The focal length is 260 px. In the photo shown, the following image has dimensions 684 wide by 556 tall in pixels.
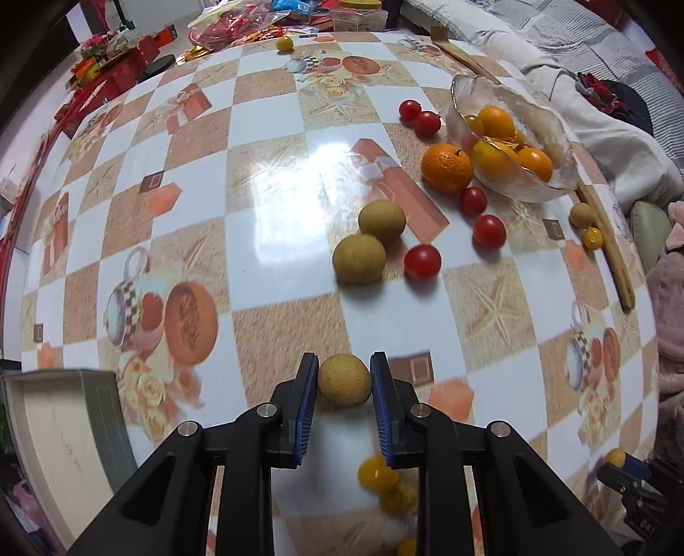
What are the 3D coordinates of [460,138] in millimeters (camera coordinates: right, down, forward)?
(81, -108, 150)

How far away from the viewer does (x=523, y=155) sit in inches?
6.08

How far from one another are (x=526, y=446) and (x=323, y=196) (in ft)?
0.554

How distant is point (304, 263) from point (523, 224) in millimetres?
169

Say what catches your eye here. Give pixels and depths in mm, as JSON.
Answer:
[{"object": "table", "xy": [274, 240], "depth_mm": 156}]

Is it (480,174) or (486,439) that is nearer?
(486,439)

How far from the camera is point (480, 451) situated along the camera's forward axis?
0.062 m

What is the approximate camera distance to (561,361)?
5.62 inches

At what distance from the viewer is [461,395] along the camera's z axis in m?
0.137

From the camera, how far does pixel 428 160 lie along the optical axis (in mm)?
153

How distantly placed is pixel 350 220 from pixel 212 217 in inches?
3.68

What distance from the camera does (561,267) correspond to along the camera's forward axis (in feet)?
0.530

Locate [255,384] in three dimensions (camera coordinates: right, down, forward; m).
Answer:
(-0.049, 0.051, 0.134)

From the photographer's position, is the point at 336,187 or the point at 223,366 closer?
the point at 223,366

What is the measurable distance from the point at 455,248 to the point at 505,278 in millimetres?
43

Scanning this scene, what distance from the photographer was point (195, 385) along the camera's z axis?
132 mm

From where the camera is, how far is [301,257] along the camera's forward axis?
0.154 m

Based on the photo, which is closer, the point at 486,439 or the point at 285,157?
the point at 486,439
